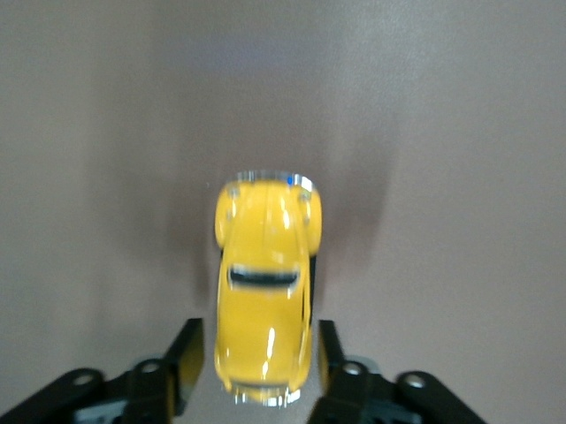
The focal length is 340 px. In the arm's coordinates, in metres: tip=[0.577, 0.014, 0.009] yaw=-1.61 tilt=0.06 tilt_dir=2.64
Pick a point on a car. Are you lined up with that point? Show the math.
Car: at (266, 301)
Going straight down, the gripper lands at: (262, 337)
Offset right in the picture ≈ 0.004 m
Offset up in the picture ≈ 0.031 m
Picture right, in the arm's axes = (cos(yaw), sin(yaw)) = (cos(-1.61), sin(-1.61)) = (-0.039, -0.999)
Picture up, in the arm's axes = (-sin(yaw), cos(yaw)) = (0.999, -0.039)
Move = offset right × picture right + offset up × picture up = 0.004 × (-0.039, -0.999) + 0.031 × (0.999, -0.039) = (0.031, -0.005) m
Target = tip + move = (0.577, 0.014) + (0.031, -0.005) = (0.608, 0.009) m
Distance to move = √(0.031² + (-0.005)²) = 0.031 m
Lined up (within 0.02 m)? 0.031 ≥ 0.02, so no
